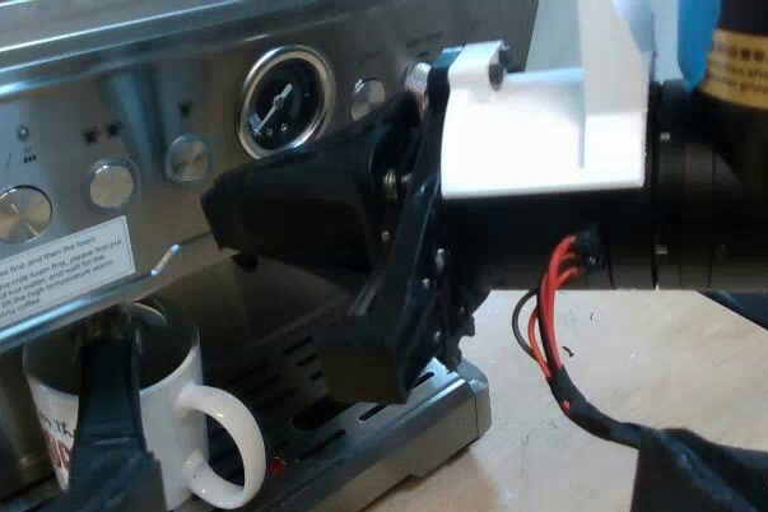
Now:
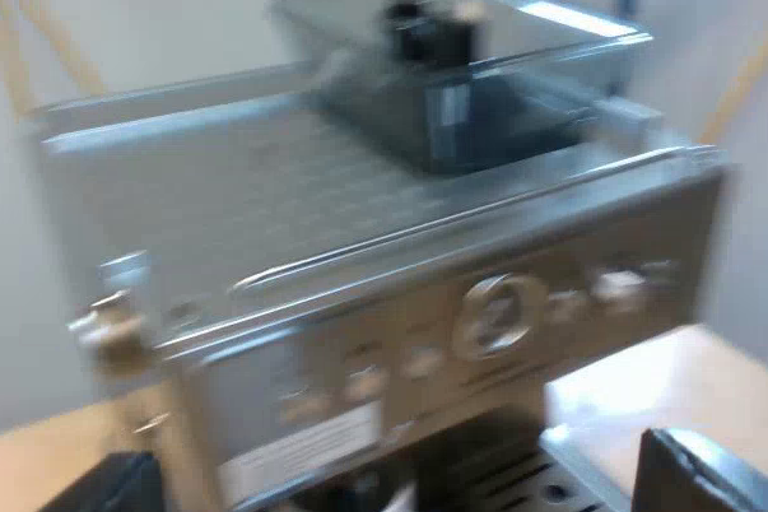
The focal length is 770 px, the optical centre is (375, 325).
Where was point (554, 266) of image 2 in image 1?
[347, 44]
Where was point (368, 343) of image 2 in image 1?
[110, 124]
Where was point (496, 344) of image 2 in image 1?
[282, 143]
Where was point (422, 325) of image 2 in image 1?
[184, 106]
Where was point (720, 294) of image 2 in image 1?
hidden
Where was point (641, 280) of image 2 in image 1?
hidden
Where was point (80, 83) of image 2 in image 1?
out of view
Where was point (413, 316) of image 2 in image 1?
[169, 91]
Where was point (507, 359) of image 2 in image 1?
hidden
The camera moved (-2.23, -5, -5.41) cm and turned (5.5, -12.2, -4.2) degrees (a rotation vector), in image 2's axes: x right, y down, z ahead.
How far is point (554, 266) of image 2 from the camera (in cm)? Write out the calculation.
Match in image 1: (347, 44)
Lens distortion: small
Without the rotation = (347, 44) rotated by (-5.5, 12.2, 4.2) degrees = (529, 126)
Parallax in y = 126 − 266 = -140 px
Pixels from centre = 126 − 325 = -199 px
Depth = (focal length × move down − pixels from centre × move ahead) ÷ parallax = (770 × (-5) − (-199) × (-5.41)) ÷ (-140) = (-3850 − 1076.59) ÷ (-140) = -4926.59 ÷ (-140) = 35.2 cm
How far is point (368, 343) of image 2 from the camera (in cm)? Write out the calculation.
Match in image 1: (110, 124)
Lens distortion: small
Without the rotation = (110, 124) rotated by (-5.5, 12.2, 4.2) degrees = (298, 197)
Parallax in y = 197 − 343 = -146 px
Pixels from centre = 197 − 325 = -128 px
Depth = (focal length × move down − pixels from centre × move ahead) ÷ parallax = (770 × (-5) − (-128) × (-5.41)) ÷ (-146) = (-3850 − 692.48) ÷ (-146) = -4542.48 ÷ (-146) = 31.1 cm
